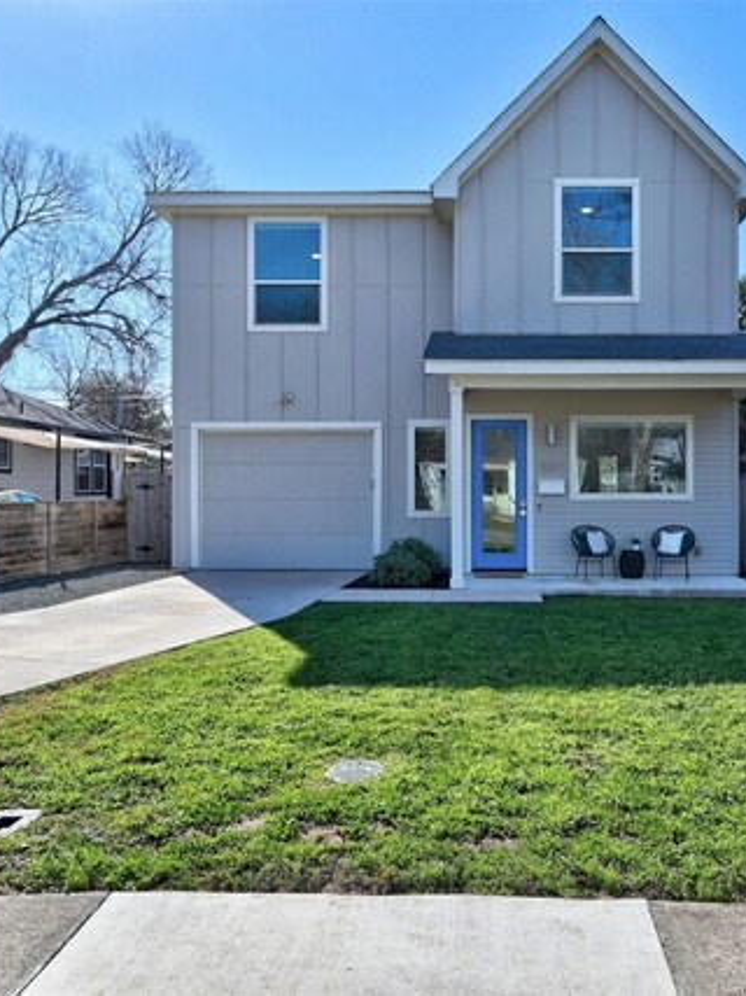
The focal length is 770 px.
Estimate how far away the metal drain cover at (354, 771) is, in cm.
394.1
